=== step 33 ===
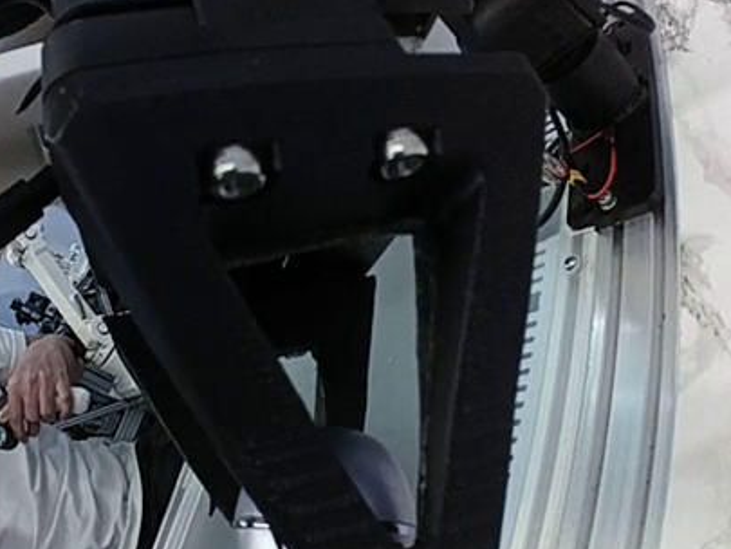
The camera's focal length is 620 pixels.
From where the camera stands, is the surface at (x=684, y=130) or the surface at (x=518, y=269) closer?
The surface at (x=518, y=269).
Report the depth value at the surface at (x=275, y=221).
7.6 cm.
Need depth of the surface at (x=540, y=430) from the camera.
33.5 cm.
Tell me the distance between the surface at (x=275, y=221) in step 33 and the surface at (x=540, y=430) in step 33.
29.6 cm.
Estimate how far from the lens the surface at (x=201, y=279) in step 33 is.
6.5 cm.
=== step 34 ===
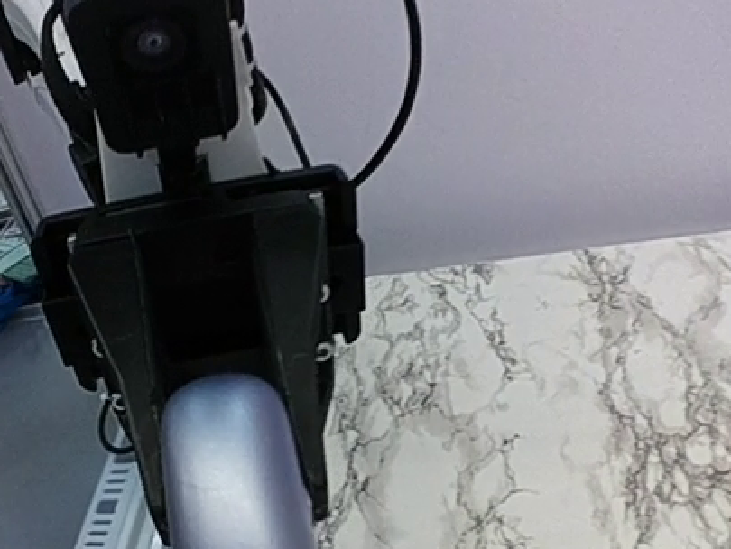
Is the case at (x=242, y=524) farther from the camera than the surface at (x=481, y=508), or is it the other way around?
The surface at (x=481, y=508).
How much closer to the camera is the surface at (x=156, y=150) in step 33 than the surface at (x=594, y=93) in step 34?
57.8 cm.
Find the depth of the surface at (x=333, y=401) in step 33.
15.0 cm.
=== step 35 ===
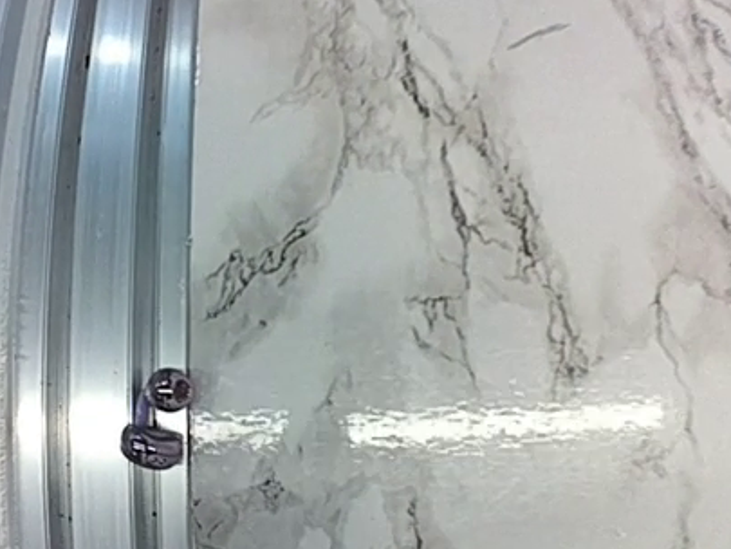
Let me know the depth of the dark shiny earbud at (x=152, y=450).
17.3 cm.
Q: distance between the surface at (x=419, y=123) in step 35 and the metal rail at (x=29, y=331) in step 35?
14.3 cm.
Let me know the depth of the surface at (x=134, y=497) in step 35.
17.0 cm.
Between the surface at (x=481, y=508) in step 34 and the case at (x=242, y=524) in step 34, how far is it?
35.3 cm.
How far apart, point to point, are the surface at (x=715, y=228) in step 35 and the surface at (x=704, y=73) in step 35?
6.4 cm.
